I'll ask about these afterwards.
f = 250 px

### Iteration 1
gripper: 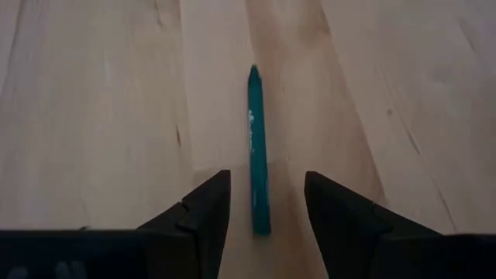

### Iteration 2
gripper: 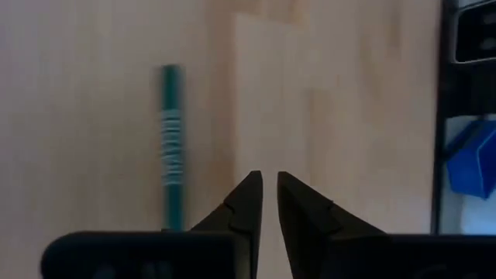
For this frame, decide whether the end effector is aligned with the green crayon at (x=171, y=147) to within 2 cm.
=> no
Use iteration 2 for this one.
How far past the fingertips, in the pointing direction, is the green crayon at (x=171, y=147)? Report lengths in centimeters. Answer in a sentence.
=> The along-axis distance from the fingertips to the green crayon at (x=171, y=147) works out to 1.3 cm.
